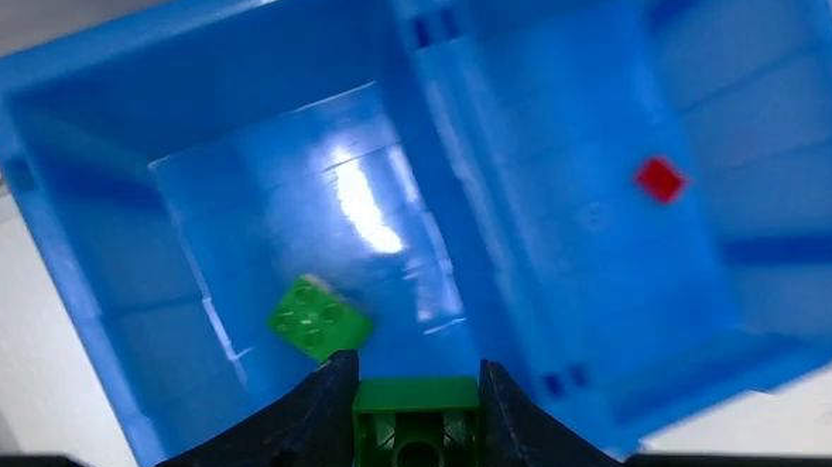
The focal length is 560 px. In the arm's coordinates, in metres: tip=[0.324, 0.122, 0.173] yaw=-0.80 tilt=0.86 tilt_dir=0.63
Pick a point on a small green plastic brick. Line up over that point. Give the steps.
Small green plastic brick: at (416, 459)
Spot straight below the gripper: (418, 370)
Gap right in the picture ≈ -0.003 m
Gap up in the picture ≈ -0.018 m
Picture right, in the arm's axes = (cos(yaw), sin(yaw)) = (cos(-0.80), sin(-0.80)) = (0.697, -0.717)
Picture up, in the arm's axes = (-sin(yaw), cos(yaw)) = (0.717, 0.697)
Move = gap right × picture right + gap up × picture up = -0.003 × (0.697, -0.717) + (-0.018) × (0.717, 0.697) = (-0.015, -0.010) m
New position = tip + move = (0.324, 0.122) + (-0.015, -0.010) = (0.309, 0.112) m
Length of the move = √((-0.015)² + (-0.010)²) = 0.018 m
Already lined up (within 0.02 m)? 0.018 < 0.02, so yes
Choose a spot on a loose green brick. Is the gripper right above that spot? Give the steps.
Loose green brick: at (317, 319)
Spot straight below the gripper: (418, 370)
Gap right in the picture ≈ -0.035 m
Gap up in the picture ≈ 0.007 m
Picture right, in the arm's axes = (cos(yaw), sin(yaw)) = (cos(-0.80), sin(-0.80)) = (0.697, -0.717)
Picture up, in the arm's axes = (-sin(yaw), cos(yaw)) = (0.717, 0.697)
Move = gap right × picture right + gap up × picture up = -0.035 × (0.697, -0.717) + 0.007 × (0.717, 0.697) = (-0.019, 0.030) m
New position = tip + move = (0.324, 0.122) + (-0.019, 0.030) = (0.305, 0.152) m
Length of the move = √((-0.019)² + 0.030²) = 0.036 m
Lined up (within 0.02 m)? 0.036 ≥ 0.02, so no
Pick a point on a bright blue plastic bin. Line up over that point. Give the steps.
Bright blue plastic bin: at (74, 150)
Spot straight below the gripper: (418, 370)
Gap right in the picture ≈ -0.121 m
Gap up in the picture ≈ 0.073 m
Picture right, in the arm's axes = (cos(yaw), sin(yaw)) = (cos(-0.80), sin(-0.80)) = (0.697, -0.717)
Picture up, in the arm's axes = (-sin(yaw), cos(yaw)) = (0.717, 0.697)
Move = gap right × picture right + gap up × picture up = -0.121 × (0.697, -0.717) + 0.073 × (0.717, 0.697) = (-0.032, 0.138) m
New position = tip + move = (0.324, 0.122) + (-0.032, 0.138) = (0.292, 0.260) m
Length of the move = √((-0.032)² + 0.138²) = 0.142 m
Already lined up (within 0.02 m)? 0.142 ≥ 0.02, so no
